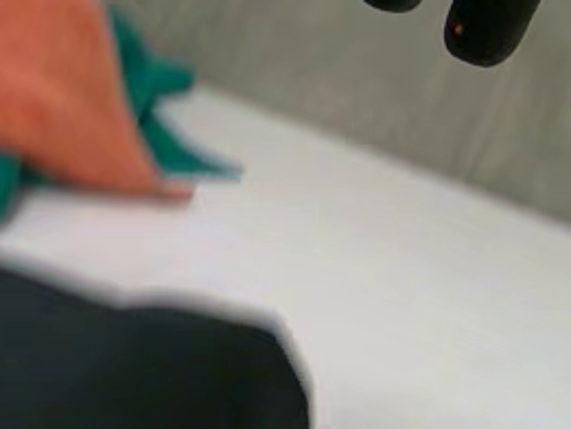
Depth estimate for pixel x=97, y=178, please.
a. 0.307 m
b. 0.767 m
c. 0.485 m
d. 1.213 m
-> c
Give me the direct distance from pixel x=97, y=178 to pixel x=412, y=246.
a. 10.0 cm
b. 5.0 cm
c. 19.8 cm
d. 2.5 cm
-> c
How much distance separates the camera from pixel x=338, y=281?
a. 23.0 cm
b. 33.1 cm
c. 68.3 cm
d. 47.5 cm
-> d
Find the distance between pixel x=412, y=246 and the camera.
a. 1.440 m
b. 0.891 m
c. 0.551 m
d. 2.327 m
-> c
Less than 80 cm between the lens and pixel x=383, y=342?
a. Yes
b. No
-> a
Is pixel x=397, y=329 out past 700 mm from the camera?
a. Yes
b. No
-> b
